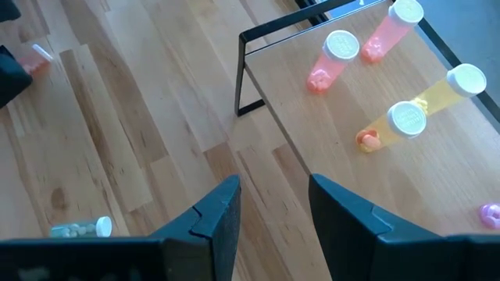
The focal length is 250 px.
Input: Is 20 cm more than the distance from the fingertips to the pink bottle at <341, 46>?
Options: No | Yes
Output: Yes
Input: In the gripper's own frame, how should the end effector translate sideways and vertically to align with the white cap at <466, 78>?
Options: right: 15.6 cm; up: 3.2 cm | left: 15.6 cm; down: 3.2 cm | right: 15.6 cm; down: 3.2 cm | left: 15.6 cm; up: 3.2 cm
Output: right: 15.6 cm; up: 3.2 cm
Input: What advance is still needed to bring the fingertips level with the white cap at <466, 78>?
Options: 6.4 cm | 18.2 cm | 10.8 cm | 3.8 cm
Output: 10.8 cm
